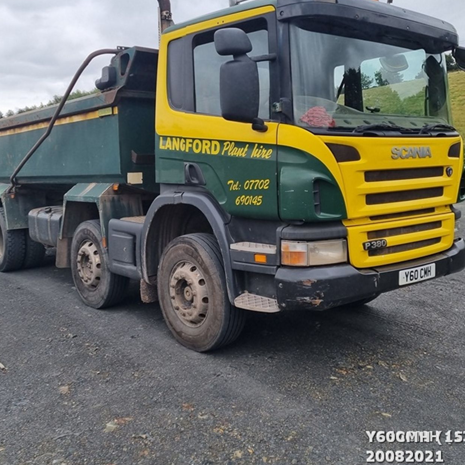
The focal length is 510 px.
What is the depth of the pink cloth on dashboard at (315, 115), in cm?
351.0
